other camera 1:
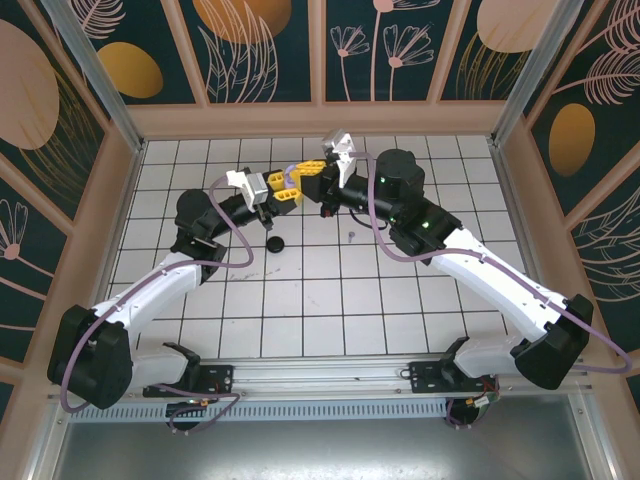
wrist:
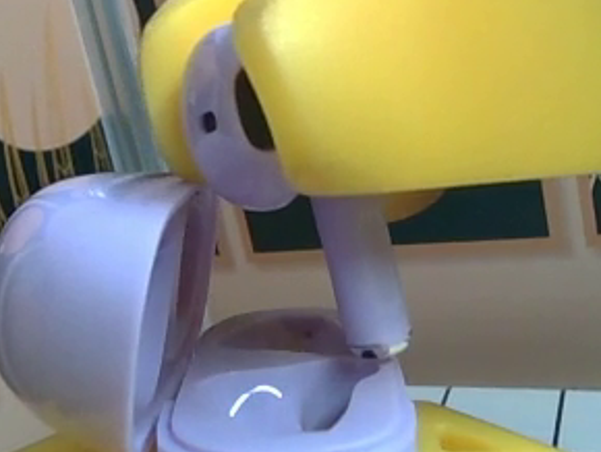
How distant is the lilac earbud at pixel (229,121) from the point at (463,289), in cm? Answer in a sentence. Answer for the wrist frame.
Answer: The distance from the point at (463,289) to the lilac earbud at pixel (229,121) is 76.4 cm.
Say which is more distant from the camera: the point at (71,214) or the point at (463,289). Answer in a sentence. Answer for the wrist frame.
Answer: Of the point at (71,214) and the point at (463,289), the one sitting further away is the point at (463,289).
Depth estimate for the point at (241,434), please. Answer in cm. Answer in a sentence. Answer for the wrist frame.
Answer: The distance between the lens and the point at (241,434) is 6.2 cm.
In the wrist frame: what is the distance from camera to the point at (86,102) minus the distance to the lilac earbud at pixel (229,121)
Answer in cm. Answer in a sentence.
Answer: Along the depth axis, the point at (86,102) lies beyond the lilac earbud at pixel (229,121) by 76.3 cm.
